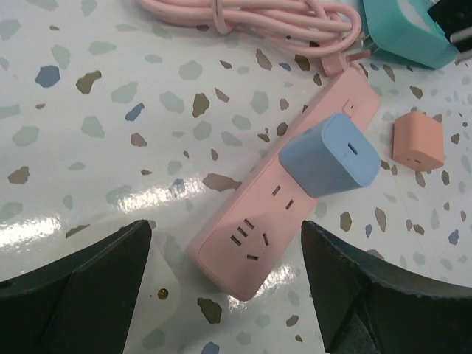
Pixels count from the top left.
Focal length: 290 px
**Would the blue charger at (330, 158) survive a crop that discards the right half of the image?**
no

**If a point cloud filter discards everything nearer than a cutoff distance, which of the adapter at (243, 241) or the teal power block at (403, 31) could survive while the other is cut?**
the teal power block

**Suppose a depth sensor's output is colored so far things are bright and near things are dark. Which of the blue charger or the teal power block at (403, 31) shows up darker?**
the blue charger

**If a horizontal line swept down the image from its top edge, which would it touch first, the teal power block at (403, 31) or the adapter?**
the teal power block

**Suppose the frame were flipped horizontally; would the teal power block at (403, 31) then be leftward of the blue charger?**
yes

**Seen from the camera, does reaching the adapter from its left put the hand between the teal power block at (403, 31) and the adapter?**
no

